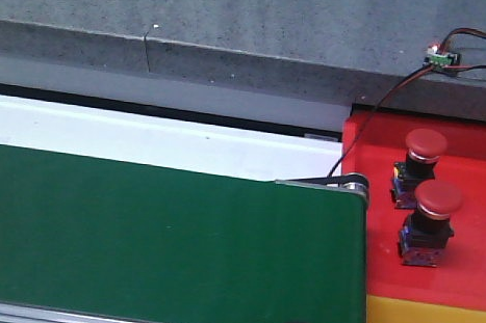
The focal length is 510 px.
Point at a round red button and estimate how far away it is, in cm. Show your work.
Position in the image: (438, 196)
Edge pixels: (416, 199), (462, 199)
Span in the image = 462 - 416 = 46 px
True span ≈ 3.6 cm
Depth = focal length × true span / span in the image = 510 × 3.6 / 46 = 39.9 cm
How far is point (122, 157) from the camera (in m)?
0.539
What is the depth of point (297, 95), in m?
0.543
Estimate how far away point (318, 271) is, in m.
0.361
